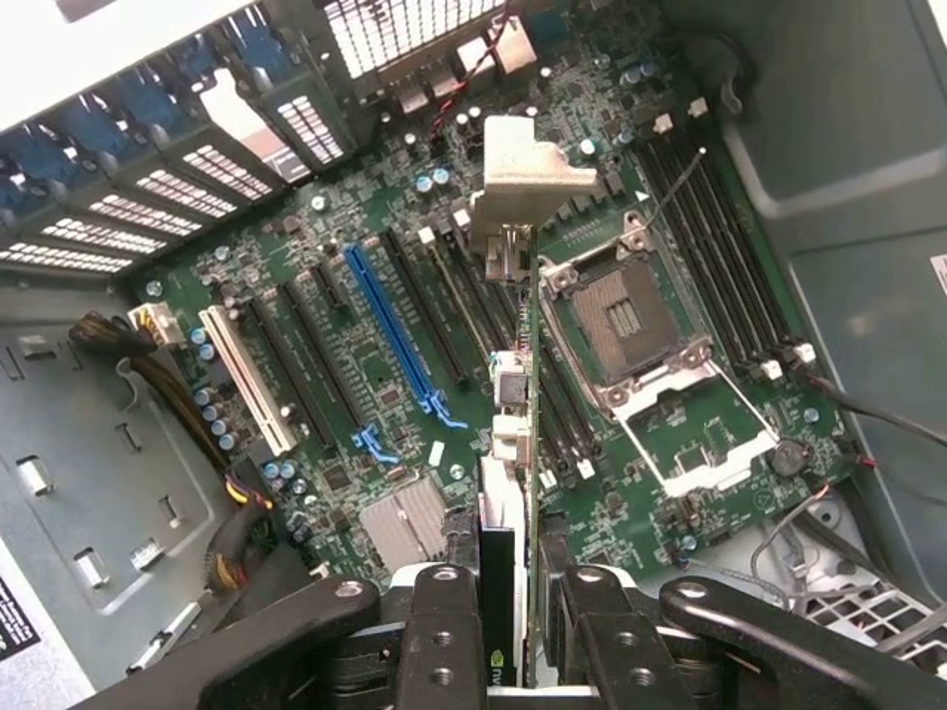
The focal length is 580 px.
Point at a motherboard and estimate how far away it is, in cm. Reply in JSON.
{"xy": [344, 321], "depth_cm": 31.8}
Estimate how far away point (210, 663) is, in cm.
8.1
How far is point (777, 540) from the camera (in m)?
0.355
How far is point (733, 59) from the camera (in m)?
0.282
